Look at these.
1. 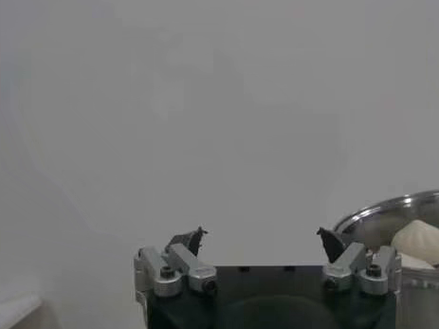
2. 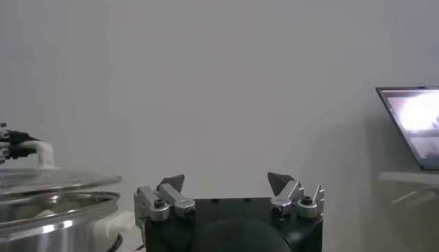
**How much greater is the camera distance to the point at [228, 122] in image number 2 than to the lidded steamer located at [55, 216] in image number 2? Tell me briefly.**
Around 42.0 centimeters, I think.

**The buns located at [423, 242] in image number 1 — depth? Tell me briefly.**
37.6 centimeters, roughly.

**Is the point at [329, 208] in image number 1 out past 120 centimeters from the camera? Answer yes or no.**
no

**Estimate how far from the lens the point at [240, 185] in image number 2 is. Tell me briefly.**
It's about 66.7 centimeters away.

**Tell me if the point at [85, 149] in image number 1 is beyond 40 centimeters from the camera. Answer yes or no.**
yes

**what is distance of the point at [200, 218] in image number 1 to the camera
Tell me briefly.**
Estimated at 67.7 centimeters.

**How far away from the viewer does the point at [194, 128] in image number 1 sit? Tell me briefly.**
Roughly 65.4 centimeters from the viewpoint.

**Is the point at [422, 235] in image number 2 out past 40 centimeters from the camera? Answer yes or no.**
yes

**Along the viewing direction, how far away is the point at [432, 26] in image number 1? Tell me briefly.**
About 59.4 centimeters from the camera.

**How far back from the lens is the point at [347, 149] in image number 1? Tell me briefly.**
It's roughly 63.9 centimeters from the lens.

